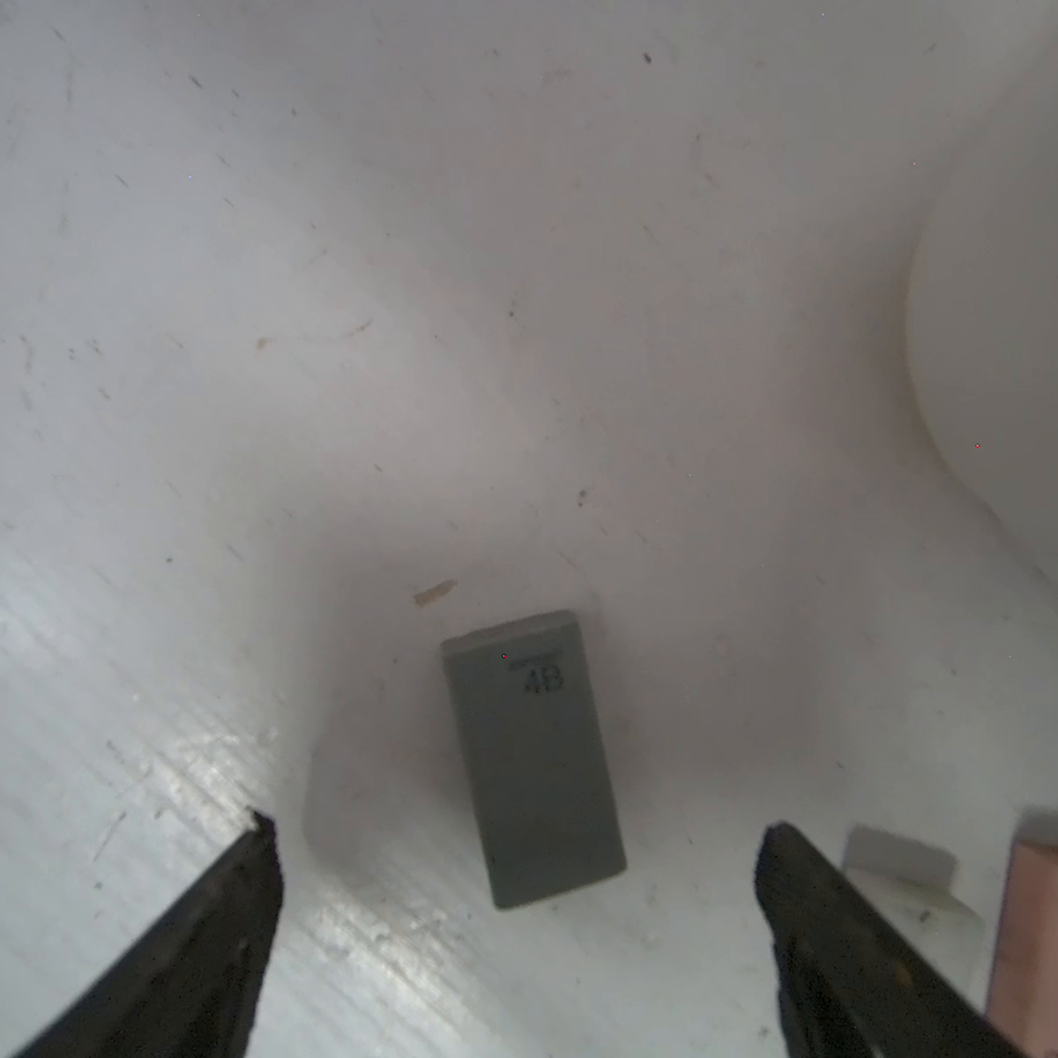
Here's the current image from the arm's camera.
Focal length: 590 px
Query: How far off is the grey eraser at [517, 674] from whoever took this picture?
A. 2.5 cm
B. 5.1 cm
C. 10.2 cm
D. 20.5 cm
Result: C
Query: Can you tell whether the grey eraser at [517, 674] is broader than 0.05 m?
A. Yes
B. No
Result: B
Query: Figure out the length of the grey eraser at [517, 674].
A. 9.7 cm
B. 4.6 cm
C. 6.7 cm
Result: B
